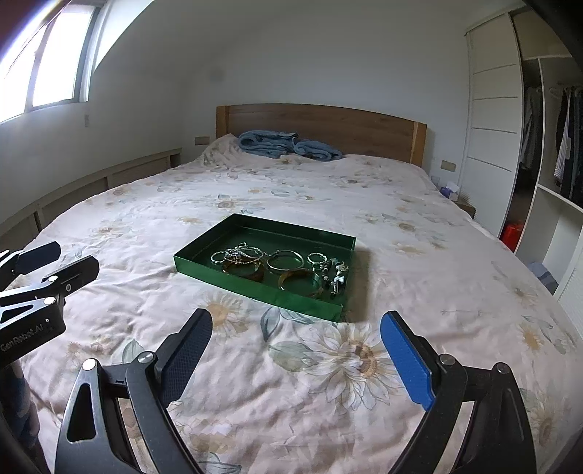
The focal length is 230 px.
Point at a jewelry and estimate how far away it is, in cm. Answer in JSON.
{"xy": [276, 254], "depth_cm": 44.6}
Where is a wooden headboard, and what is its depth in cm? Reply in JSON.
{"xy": [353, 130], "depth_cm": 162.8}
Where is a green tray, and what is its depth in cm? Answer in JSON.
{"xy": [272, 236], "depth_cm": 51.9}
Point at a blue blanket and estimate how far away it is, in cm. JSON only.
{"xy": [268, 143], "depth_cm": 147.1}
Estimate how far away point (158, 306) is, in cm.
29.3
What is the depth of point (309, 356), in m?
0.25
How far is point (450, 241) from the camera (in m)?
0.56
